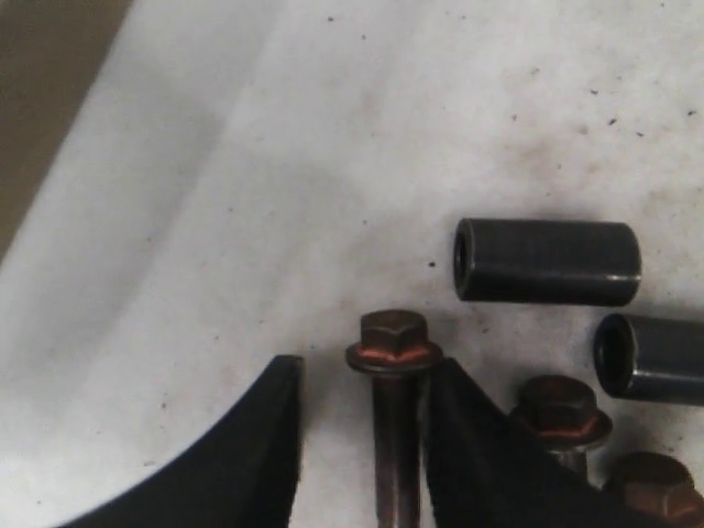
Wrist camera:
camera to the point at x=448, y=87 distance pls
Round it. -> 0.12 m.
Depth estimate for the bolt at x=395, y=439, please. Round it. -> 0.12 m.
the depth at the white bench at x=330, y=165? Round it. -> 0.12 m.
Give the depth of the sleeve at x=546, y=263 relative to the camera. Round it. -> 0.11 m.
please estimate depth for the point at x=263, y=270
Round it. -> 0.12 m.
Next, the distance between the sleeve at x=546, y=263 and the bolt at x=395, y=439. Round it. -> 0.05 m.
Find the depth of the point at x=438, y=120. Round it. -> 0.12 m.
